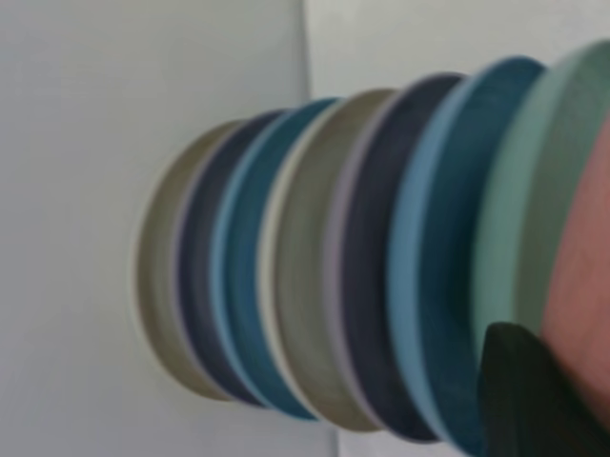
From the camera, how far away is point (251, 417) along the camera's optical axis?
488 millimetres

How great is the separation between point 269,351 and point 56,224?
194 millimetres

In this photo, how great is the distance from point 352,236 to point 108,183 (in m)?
0.240

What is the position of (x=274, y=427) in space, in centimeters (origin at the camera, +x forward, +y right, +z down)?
(50.3, -3.1, 16.5)

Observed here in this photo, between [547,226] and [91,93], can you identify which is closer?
[547,226]

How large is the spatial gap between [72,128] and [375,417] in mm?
296

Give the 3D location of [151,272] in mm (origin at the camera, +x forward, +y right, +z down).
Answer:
(368, -101, 23)

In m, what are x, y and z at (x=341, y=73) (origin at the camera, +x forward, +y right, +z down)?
(0.477, 0.025, -0.132)

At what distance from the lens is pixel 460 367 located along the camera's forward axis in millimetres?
239

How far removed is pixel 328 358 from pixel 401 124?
4.83 inches

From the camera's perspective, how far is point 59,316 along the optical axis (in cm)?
40.6

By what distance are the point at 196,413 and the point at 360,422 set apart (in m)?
0.201

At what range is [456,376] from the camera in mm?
238

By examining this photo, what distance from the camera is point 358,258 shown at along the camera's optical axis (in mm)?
263

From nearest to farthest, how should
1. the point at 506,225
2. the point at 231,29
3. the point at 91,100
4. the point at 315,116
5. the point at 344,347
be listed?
the point at 506,225 → the point at 344,347 → the point at 315,116 → the point at 91,100 → the point at 231,29

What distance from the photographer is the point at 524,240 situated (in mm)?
205

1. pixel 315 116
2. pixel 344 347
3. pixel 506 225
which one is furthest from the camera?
pixel 315 116

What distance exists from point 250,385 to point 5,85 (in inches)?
10.30

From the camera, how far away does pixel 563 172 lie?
21.8 centimetres

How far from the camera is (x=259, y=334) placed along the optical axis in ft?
1.019

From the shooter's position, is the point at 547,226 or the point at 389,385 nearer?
the point at 547,226

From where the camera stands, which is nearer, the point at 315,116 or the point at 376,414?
the point at 376,414

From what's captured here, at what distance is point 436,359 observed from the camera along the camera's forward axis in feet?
0.766
